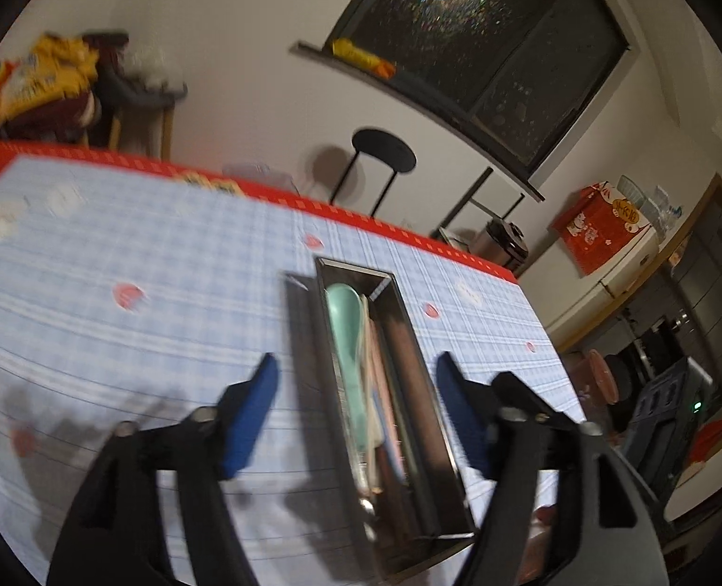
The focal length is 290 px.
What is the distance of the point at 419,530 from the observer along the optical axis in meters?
0.180

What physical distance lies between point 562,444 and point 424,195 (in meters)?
1.397

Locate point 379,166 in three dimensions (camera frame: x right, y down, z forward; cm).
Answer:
(7.8, -53.2, 114.0)

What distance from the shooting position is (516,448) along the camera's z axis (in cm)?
6.3

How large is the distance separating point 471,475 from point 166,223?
0.418 meters

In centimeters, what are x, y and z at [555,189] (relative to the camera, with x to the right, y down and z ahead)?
(123.7, -64.5, 144.7)

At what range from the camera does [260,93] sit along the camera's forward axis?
798 millimetres

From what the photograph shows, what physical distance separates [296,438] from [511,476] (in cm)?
17.8

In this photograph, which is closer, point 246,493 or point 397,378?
point 246,493

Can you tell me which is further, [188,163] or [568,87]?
[568,87]

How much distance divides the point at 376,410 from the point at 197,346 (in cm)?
15.7

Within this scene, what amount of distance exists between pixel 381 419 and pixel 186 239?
0.257 meters

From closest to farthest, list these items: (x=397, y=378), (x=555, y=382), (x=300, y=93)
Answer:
(x=397, y=378), (x=555, y=382), (x=300, y=93)

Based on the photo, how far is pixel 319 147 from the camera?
1.038m

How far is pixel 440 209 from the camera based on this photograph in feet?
4.696

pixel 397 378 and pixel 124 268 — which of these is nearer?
pixel 124 268

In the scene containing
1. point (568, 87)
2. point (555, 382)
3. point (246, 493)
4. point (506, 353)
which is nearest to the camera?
point (246, 493)

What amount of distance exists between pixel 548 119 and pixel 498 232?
32.96 inches

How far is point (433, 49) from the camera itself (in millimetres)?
856

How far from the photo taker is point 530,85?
3.334ft

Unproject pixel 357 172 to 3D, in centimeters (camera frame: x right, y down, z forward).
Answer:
(-1.5, -50.4, 114.3)

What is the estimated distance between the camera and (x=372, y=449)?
0.209 m

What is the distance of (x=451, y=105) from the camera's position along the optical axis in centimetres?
107.6
